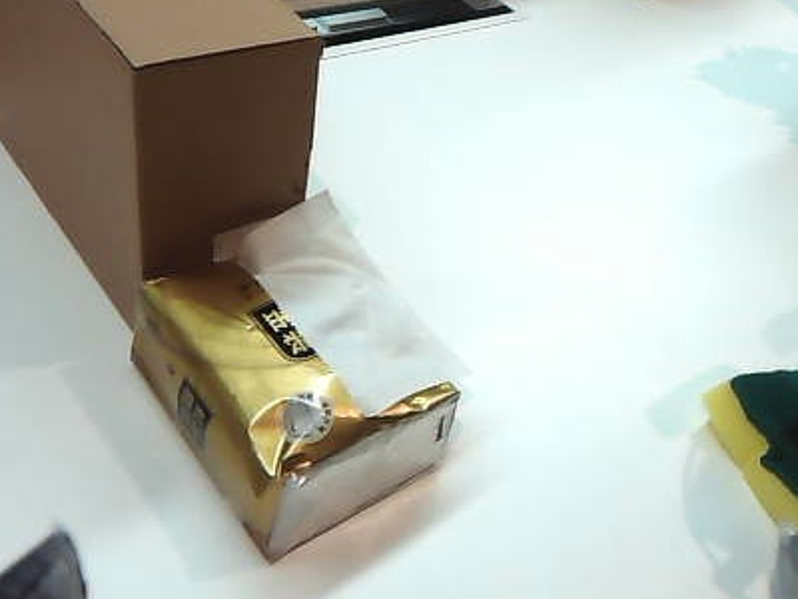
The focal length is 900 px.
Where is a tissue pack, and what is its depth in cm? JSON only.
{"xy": [276, 426], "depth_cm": 39.1}
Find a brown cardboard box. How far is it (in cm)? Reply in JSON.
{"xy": [146, 80], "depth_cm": 38.0}
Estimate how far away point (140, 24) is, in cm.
39.9
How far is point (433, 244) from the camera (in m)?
0.606
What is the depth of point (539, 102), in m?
0.799
